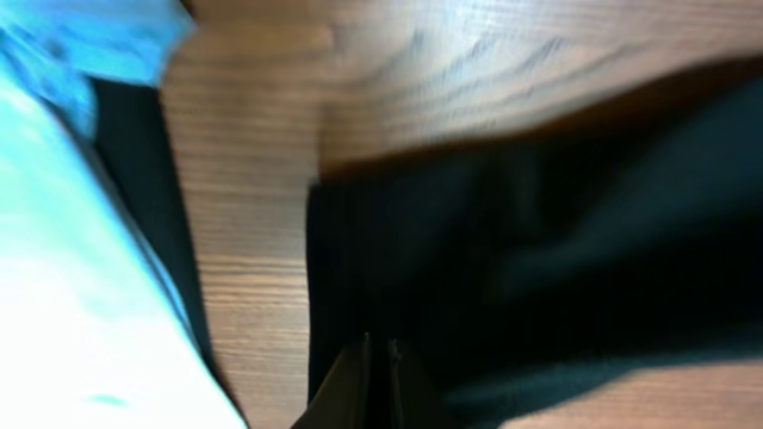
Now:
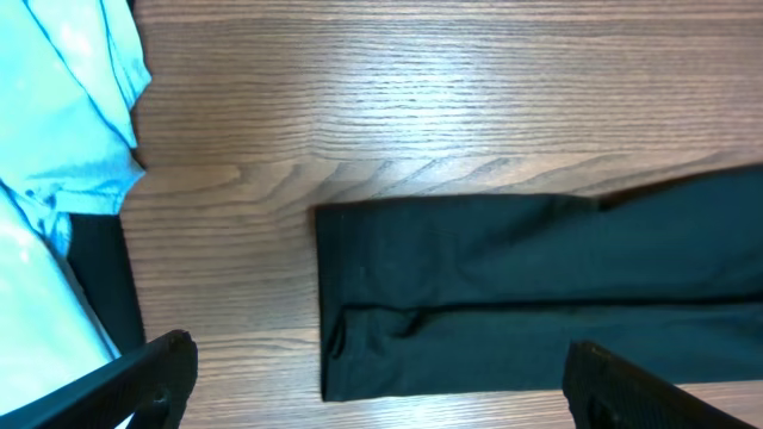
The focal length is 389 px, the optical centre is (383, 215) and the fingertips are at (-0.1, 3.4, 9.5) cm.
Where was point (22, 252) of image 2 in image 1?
[26, 126]
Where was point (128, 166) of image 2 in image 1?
[171, 9]
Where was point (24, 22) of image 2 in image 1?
out of view
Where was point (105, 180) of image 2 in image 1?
[138, 30]
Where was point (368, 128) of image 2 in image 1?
out of view
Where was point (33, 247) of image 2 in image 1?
[42, 121]
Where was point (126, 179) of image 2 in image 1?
[168, 31]
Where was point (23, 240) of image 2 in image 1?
[26, 109]
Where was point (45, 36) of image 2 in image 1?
out of view
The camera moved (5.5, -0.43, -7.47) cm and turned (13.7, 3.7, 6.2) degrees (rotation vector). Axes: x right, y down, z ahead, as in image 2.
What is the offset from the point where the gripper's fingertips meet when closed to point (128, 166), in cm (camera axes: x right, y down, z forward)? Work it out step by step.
Match in image 1: (171, 9)
Lens distortion: small
Corrected for the turn = (171, 9) rotated by (-13.7, -3.7, -6.2) degrees = (142, 134)
Shift in y = 134 - 166 = -32 px
Pixels from centre = 134 - 215 = -81 px
Depth = (focal length * move down - pixels from centre * move ahead) / shift = (389 * (-0.43) - (-81) * (-7.47)) / (-32) = (-167.27 - 605.07) / (-32) = -772.34 / (-32) = 24.1 cm
Right of the camera ≈ -16.0 cm
Down from the camera ≈ -3.1 cm
From the fingertips = (right, down, depth) - fingertips = (-16.0, -3.1, 24.1) - (-0.1, 3.4, 9.5) = (-15.9, -6.5, 14.6) cm
If I closed now, would that point be between the fingertips? no
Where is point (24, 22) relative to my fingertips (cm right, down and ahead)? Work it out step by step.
Match in image 1: out of view, so can't triangulate
Estimated depth ≈ 20.2 cm
Right of the camera ≈ -18.8 cm
Down from the camera ≈ -10.2 cm
From the fingertips = (right, down, depth) - fingertips = (-18.8, -10.2, 20.2) - (-0.1, 3.4, 9.5) = (-18.7, -13.6, 10.7) cm
If I closed now, would that point be between the fingertips? no
